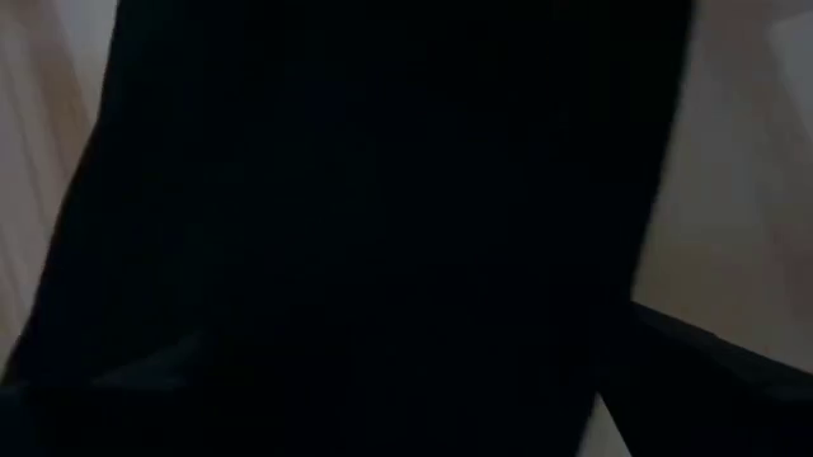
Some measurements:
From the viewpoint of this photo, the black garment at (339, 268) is 145 millimeters away.
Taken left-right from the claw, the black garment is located 35 millimeters left.
